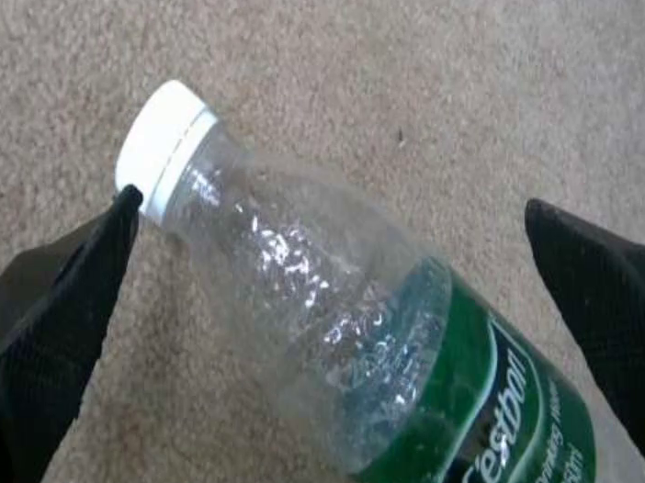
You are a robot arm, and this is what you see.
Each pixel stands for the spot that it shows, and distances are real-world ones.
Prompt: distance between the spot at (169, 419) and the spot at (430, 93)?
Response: 15.2 centimeters

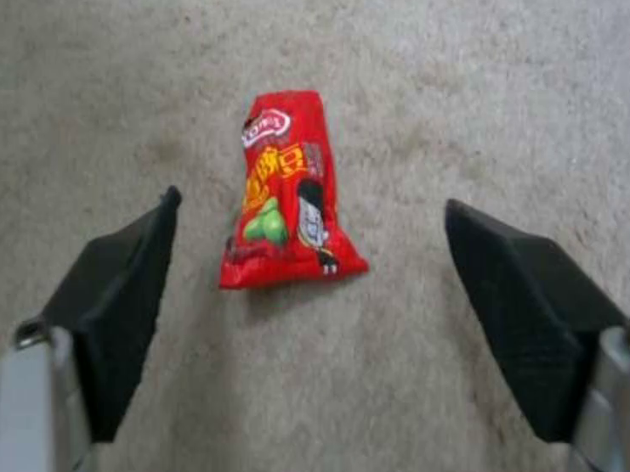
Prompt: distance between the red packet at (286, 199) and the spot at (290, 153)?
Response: 1.5 centimeters

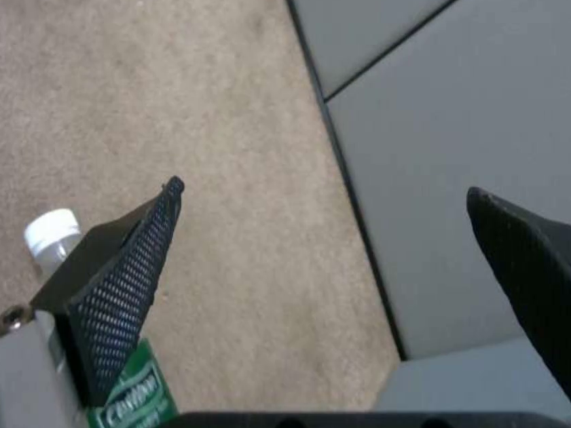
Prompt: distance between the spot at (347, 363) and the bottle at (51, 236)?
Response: 35.6 centimeters

